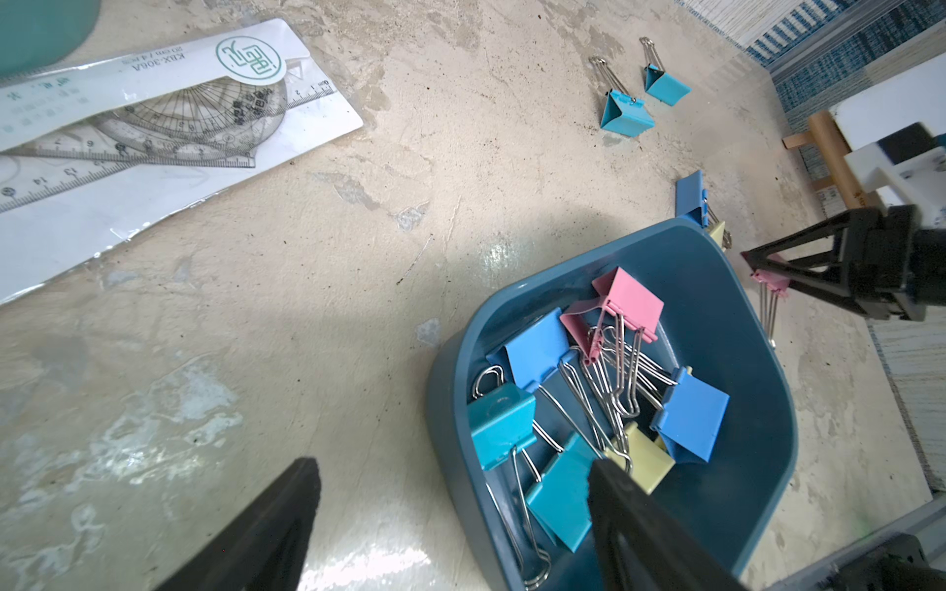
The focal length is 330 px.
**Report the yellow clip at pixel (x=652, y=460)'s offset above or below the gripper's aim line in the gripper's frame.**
3.9 in down

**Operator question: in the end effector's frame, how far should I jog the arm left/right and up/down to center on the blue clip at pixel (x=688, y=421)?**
5.7 in to the right / 3.1 in down

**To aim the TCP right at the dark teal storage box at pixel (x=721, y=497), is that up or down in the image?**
down

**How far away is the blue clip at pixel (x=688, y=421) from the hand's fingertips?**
about 7.4 in

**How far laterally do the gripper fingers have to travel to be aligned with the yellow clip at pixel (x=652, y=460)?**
4.8 in to the right

